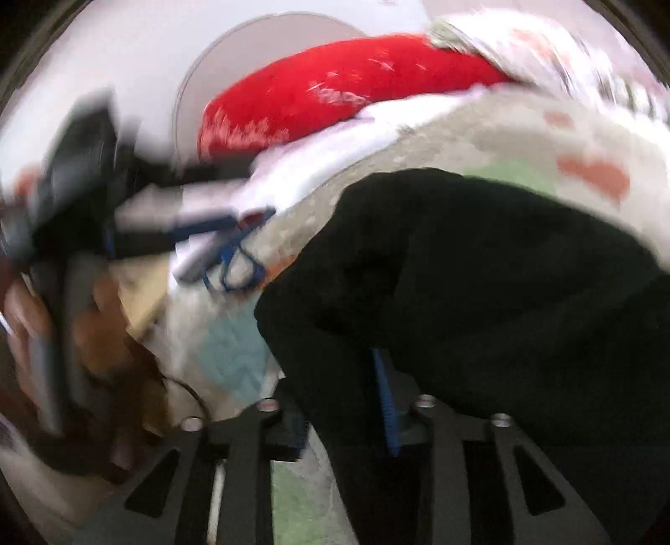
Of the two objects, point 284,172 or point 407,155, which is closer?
point 407,155

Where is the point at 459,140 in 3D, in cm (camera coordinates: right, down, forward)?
(14.5, -18.2, 25.3)

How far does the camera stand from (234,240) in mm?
287

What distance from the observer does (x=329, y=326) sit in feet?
0.405

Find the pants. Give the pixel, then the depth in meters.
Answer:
(481, 273), 0.100 meters

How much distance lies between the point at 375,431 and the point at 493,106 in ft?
1.539

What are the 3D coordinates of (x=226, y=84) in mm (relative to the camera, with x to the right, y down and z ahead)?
(-575, -1026, 888)

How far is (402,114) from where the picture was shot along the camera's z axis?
1.377 ft

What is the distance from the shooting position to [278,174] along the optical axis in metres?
0.443

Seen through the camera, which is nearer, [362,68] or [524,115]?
[524,115]

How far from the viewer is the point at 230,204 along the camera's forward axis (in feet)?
1.491

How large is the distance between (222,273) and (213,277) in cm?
1.8

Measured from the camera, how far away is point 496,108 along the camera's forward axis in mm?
275

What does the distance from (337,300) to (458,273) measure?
0.059 meters

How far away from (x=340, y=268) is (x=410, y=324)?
47 millimetres

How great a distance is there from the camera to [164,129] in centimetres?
89.5

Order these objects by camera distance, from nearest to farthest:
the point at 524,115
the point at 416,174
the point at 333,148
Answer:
the point at 416,174
the point at 524,115
the point at 333,148

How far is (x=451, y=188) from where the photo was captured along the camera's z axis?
12.2cm
